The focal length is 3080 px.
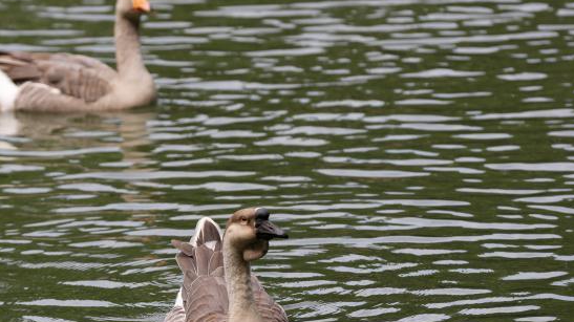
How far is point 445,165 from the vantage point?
3084 centimetres

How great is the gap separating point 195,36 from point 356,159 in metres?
12.4

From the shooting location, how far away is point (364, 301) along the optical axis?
76.0ft

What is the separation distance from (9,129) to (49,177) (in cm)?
569

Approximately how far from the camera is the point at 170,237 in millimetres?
26892

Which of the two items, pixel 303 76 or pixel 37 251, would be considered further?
pixel 303 76

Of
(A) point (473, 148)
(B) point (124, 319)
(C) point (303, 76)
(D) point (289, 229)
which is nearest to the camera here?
(B) point (124, 319)

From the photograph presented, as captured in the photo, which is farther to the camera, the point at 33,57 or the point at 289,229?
the point at 33,57

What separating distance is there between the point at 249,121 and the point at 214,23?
9614 mm

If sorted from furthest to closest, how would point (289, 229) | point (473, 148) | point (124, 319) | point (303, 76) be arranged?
point (303, 76), point (473, 148), point (289, 229), point (124, 319)

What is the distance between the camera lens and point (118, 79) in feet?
127

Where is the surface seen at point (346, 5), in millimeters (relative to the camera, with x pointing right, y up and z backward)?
(900, 2338, -46372)

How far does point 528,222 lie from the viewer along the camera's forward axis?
87.8 feet

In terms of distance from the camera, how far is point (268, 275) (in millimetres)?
24798

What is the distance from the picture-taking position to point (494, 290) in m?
23.5

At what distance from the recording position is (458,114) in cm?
3490

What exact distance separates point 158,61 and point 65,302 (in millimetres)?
18987

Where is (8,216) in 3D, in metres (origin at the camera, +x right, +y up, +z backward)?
(-2.57, -0.51, -28.50)

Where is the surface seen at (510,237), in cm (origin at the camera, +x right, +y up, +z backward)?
(189, -65, -2601)

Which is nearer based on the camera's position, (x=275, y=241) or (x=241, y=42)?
(x=275, y=241)

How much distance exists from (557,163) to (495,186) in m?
1.65

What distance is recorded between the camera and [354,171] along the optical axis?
30.7 metres

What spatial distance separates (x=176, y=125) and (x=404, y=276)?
12277mm
